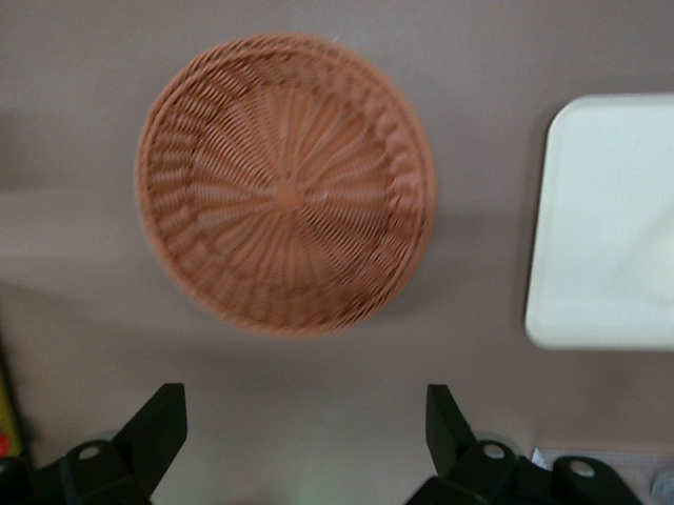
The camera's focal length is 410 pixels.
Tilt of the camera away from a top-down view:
17 deg
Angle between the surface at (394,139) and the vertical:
26 deg
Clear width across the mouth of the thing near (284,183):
27 centimetres
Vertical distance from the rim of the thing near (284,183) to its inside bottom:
5 centimetres
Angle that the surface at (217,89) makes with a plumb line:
29 deg
